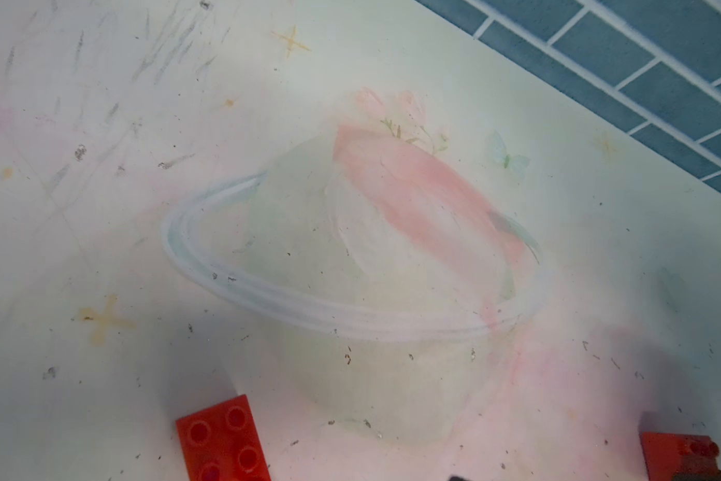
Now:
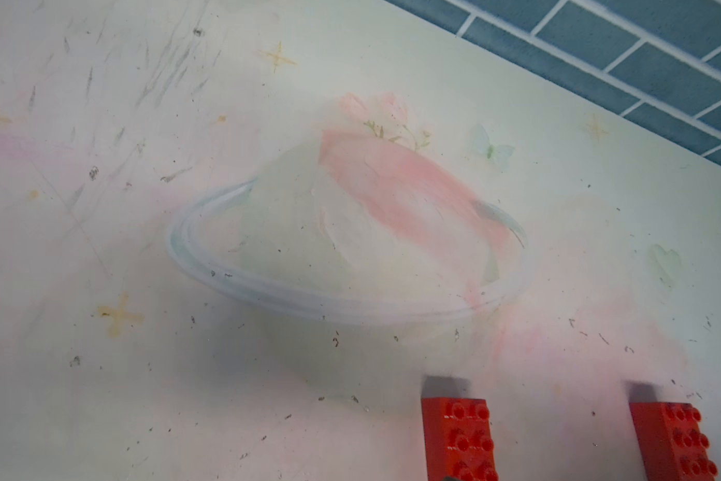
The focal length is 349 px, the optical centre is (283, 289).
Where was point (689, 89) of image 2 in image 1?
[695, 113]
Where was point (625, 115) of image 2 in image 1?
[632, 134]
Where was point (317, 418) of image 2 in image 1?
[326, 445]
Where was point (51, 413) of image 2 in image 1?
[17, 436]
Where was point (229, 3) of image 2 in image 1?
out of view
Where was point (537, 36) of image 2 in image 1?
[553, 46]
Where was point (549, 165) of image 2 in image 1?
[563, 180]
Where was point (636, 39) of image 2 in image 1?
[651, 57]
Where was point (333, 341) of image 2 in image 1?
[345, 358]
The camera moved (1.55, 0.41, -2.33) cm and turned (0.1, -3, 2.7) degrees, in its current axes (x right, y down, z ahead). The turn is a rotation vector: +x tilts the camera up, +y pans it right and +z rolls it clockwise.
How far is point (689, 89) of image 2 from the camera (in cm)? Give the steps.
Same point in image 1: (695, 113)
Lens distortion: small, but non-square pixels can throw off triangulation
Estimated depth ~ 34.9 cm
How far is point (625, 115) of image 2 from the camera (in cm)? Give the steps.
Same point in image 1: (632, 134)
Lens distortion: small, but non-square pixels can throw off triangulation
Estimated depth ~ 38.6 cm
